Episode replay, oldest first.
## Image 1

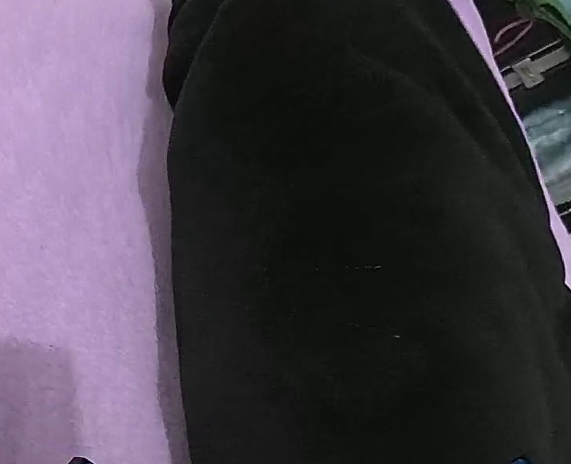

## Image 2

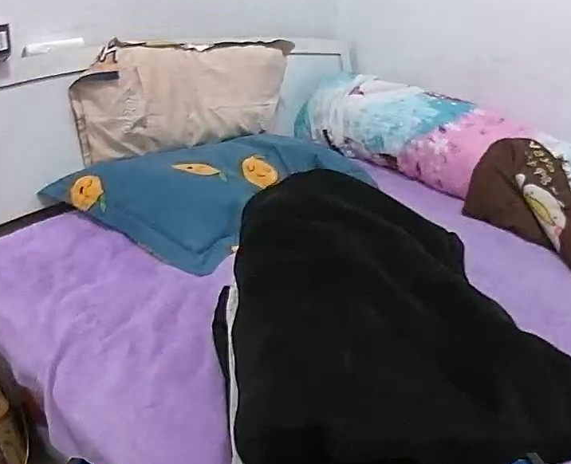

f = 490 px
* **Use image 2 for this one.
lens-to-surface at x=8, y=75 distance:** 37.2 inches
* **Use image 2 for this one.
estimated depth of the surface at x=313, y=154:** 48.3 inches
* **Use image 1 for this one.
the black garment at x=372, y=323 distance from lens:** 5.9 inches
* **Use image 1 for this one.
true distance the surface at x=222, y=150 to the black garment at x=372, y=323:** 3.4 inches
